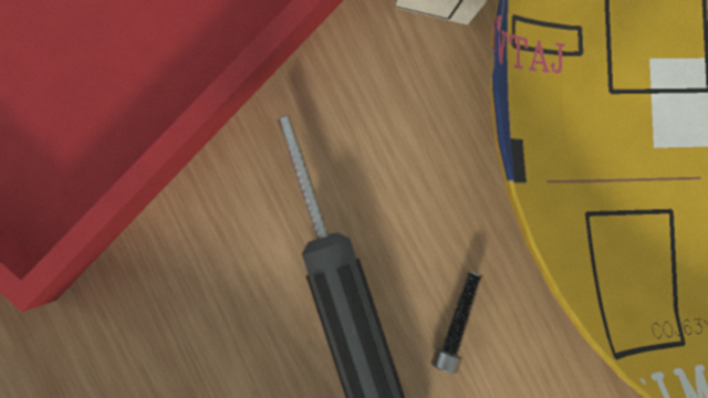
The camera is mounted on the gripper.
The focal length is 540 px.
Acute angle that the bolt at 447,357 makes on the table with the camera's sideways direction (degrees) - 71 deg
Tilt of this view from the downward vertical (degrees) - 5 deg
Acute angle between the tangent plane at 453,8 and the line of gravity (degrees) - 0 deg
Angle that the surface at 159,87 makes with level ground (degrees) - 0 deg
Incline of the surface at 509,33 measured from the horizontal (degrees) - 38 deg
